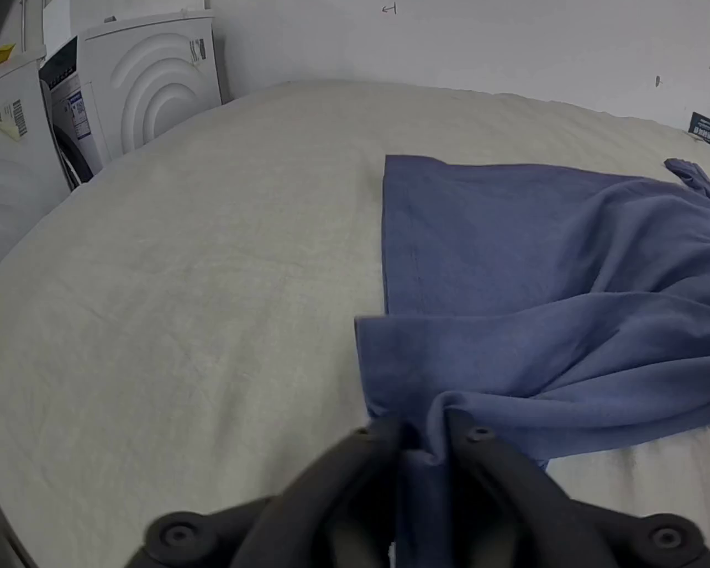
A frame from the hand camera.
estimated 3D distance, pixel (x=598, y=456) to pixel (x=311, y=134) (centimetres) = 39.3
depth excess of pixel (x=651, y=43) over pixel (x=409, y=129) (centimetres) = 15.2
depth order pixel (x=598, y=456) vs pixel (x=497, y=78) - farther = pixel (x=497, y=78)
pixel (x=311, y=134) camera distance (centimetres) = 34.5
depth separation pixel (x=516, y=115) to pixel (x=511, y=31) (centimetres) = 25.3
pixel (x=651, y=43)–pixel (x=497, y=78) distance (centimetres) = 62.7
